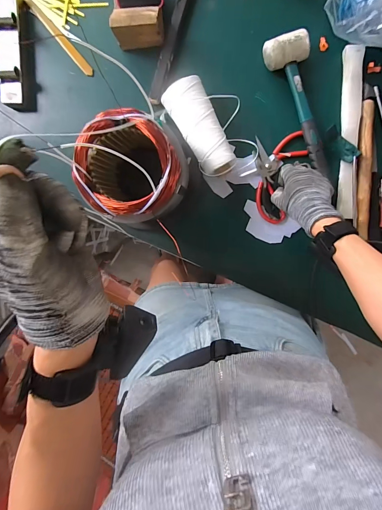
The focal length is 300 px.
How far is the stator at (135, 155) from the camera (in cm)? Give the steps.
Edge pixels: (133, 108), (133, 225)
Real size ~ 18.2 cm
Size in pixels = 225 - 108 = 117 px
Depth = focal length * real size / size in pixels = 300 * 18.2 / 117 = 46.7 cm
